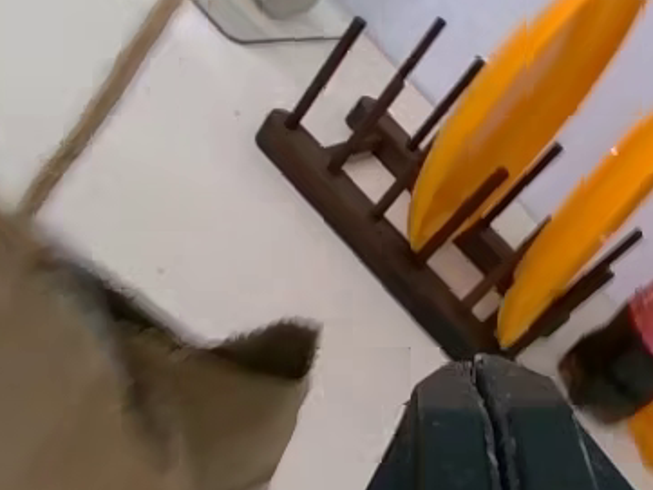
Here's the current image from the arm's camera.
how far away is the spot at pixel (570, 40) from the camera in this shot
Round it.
About 0.34 m.
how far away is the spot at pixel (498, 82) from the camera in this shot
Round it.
About 0.33 m.
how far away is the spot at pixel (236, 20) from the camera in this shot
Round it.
About 0.53 m.
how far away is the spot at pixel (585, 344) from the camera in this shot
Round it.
About 0.43 m.
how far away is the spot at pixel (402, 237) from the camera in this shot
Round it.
About 0.43 m.
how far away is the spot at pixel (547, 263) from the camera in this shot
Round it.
About 0.33 m.
